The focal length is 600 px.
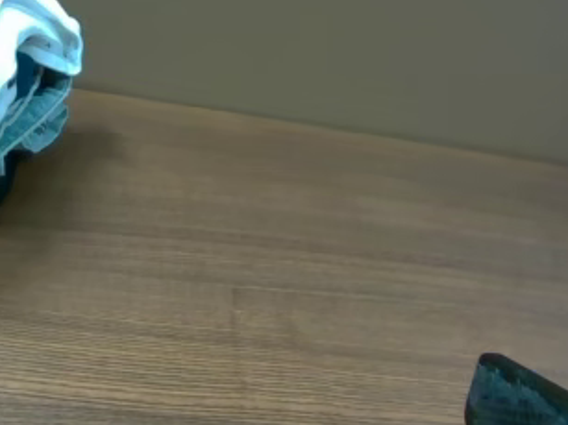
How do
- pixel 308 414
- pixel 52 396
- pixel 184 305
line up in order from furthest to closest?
pixel 184 305 → pixel 308 414 → pixel 52 396

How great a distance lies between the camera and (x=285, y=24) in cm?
58.8

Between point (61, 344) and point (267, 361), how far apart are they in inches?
4.52

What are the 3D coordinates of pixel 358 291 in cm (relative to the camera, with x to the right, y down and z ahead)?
(4.8, 5.3, 43.0)

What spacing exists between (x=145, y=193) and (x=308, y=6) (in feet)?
0.85

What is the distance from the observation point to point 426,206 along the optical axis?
56.4 centimetres

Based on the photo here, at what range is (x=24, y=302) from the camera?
12.88 inches

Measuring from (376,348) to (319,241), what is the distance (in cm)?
10.6

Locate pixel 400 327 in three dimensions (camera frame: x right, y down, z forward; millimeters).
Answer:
(72, 74, 409)

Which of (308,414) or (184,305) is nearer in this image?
(308,414)

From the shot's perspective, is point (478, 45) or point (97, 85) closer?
point (97, 85)

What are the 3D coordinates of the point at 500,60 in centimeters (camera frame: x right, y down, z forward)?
(22.0, -15.9, 65.3)

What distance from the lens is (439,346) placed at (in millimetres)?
405

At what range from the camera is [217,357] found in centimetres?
34.0

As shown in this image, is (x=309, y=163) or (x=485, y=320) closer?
(x=485, y=320)

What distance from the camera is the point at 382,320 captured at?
411 mm

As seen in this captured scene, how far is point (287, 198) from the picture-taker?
0.51 m

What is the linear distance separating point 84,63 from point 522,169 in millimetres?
483

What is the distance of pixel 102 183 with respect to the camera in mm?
450

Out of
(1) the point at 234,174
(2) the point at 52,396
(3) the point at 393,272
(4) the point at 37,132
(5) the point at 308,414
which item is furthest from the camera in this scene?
(1) the point at 234,174

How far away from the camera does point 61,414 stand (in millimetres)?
278

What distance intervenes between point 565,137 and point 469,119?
0.12m

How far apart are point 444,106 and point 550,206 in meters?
0.14
